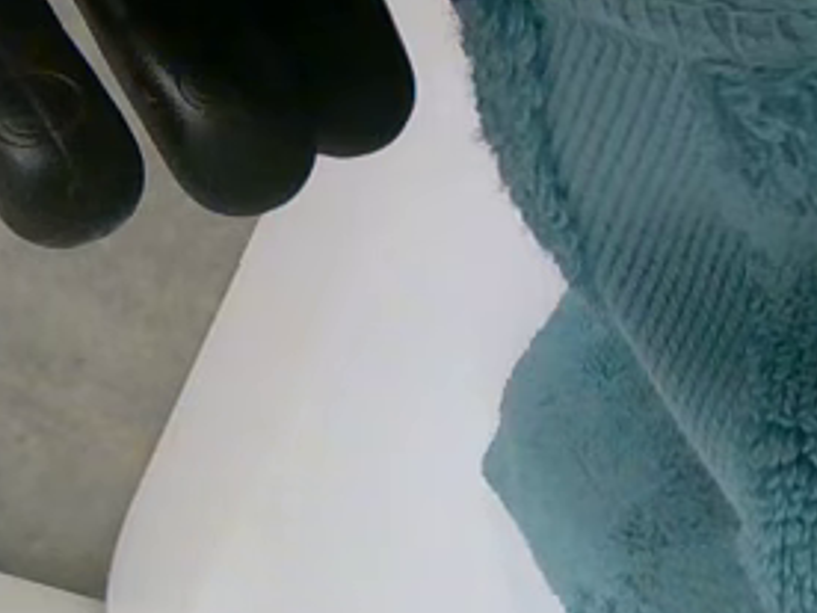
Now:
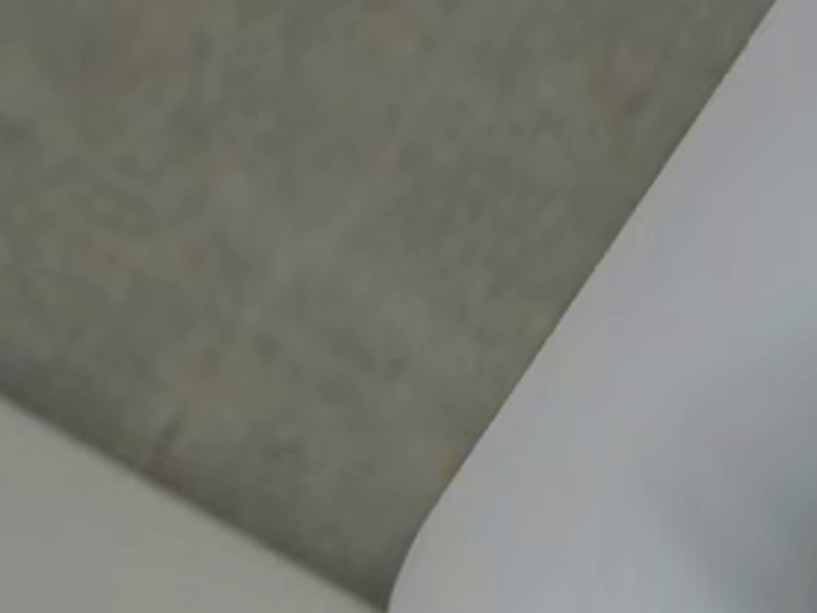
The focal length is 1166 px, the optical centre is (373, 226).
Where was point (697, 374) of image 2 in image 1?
[327, 335]
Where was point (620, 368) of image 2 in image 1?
[270, 336]
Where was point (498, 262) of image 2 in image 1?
[155, 250]
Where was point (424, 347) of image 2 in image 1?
[99, 343]
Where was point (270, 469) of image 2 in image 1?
out of view
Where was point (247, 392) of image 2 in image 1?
out of view
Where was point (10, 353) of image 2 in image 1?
out of view
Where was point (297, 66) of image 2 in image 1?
out of view
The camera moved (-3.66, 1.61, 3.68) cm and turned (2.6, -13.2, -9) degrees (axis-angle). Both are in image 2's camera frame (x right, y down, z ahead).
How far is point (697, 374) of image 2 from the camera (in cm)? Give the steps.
Match in image 1: (327, 335)
Lens distortion: small
With the camera's turn undone = (327, 335) rotated by (-2.6, 13.2, 9) degrees = (576, 404)
Parallax in x = 576 - 697 = -121 px
Pixels from centre = 576 - 373 = 203 px
Depth = (focal length × move right - pixels from centre × move ahead) / parallax = (1166 × (-3.66) - 203 × 3.68) / (-121) = (-4267.56 - 747.04) / (-121) = -5014.6 / (-121) = 41.4 cm
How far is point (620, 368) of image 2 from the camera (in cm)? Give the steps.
Match in image 1: (270, 336)
Lens distortion: small
With the camera's turn undone = (270, 336) rotated by (-2.6, 13.2, 9) degrees = (519, 394)
Parallax in x = 519 - 620 = -101 px
Pixels from centre = 519 - 373 = 146 px
Depth = (focal length × move right - pixels from centre × move ahead) / parallax = (1166 × (-3.66) - 146 × 3.68) / (-101) = (-4267.56 - 537.28) / (-101) = -4804.84 / (-101) = 47.6 cm
